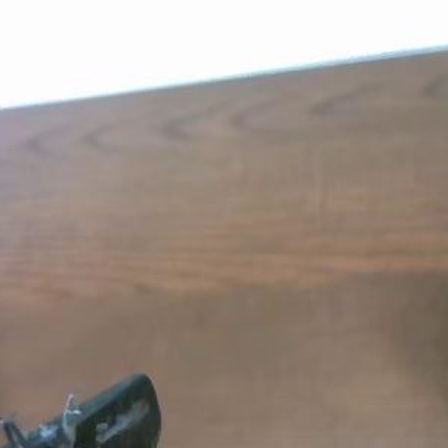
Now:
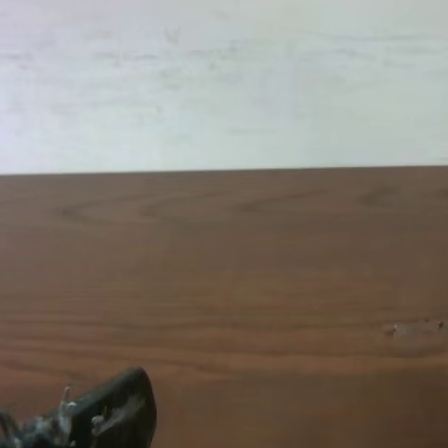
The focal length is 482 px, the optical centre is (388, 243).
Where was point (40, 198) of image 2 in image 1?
[139, 115]
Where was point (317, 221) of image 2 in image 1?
[384, 120]
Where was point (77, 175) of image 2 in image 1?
[160, 85]
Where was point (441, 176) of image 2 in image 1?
out of view
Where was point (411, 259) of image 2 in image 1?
out of view
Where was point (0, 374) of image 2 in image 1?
[173, 283]
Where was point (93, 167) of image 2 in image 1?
[172, 77]
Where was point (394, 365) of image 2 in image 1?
out of view
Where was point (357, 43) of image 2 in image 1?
out of view
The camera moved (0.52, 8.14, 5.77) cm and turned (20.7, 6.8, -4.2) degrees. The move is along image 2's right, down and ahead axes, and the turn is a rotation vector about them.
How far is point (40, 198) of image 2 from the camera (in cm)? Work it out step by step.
In image 1: (139, 115)
Lens distortion: too large to triangulate
Depth by eye ≈ 54.2 cm
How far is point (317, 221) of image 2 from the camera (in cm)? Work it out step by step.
In image 1: (384, 120)
Lens distortion: small
Corrected for the turn = (384, 120) rotated by (-20.7, -6.8, 4.2) degrees = (329, 295)
Shift in y = 295 - 221 = 74 px
Pixels from centre = 295 - 243 = 52 px
Depth = (focal length · move down - pixels from centre · move ahead) / shift = (482 · 8.14 - 52 · 5.77) / 74 = (3923.48 - 300.04) / 74 = 3623.44 / 74 = 49.0 cm
